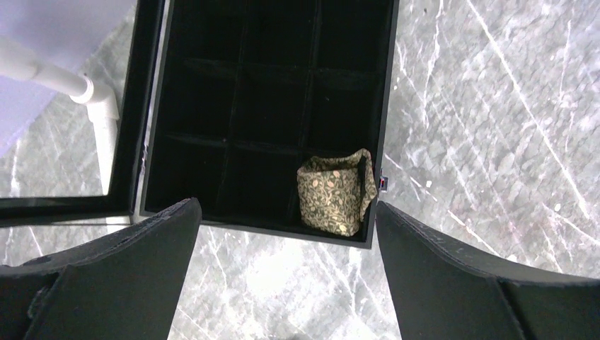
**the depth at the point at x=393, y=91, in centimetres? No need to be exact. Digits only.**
37

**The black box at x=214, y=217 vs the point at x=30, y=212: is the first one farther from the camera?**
Yes.

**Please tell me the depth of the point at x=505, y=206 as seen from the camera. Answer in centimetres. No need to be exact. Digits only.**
35

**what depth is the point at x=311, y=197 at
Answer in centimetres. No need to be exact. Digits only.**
30

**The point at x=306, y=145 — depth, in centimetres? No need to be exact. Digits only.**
32

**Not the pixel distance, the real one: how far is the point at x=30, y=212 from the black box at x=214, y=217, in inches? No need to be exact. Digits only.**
6

